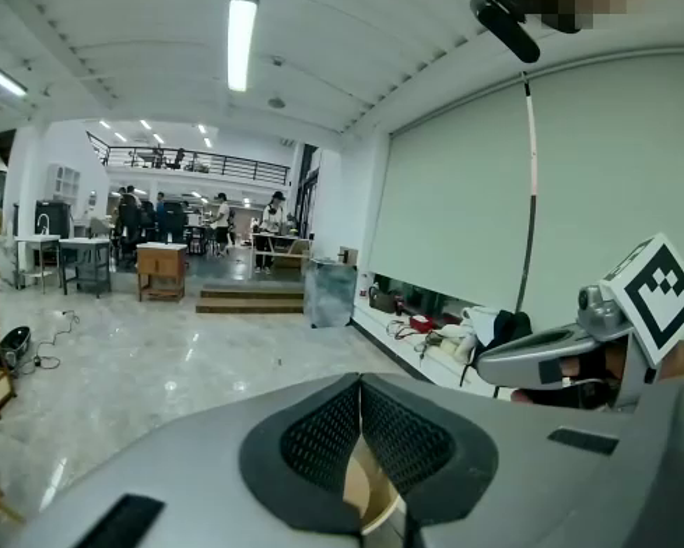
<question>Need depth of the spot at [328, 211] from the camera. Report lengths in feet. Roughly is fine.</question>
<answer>about 12 ft</answer>
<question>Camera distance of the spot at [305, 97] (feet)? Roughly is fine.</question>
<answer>about 7 ft</answer>
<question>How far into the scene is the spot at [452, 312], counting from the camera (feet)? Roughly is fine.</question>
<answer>about 6 ft</answer>
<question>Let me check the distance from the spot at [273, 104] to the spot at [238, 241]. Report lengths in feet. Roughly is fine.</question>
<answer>about 14 ft</answer>
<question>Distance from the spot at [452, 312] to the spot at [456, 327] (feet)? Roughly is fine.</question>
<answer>about 2 ft</answer>
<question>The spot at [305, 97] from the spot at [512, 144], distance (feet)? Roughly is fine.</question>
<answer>about 8 ft</answer>
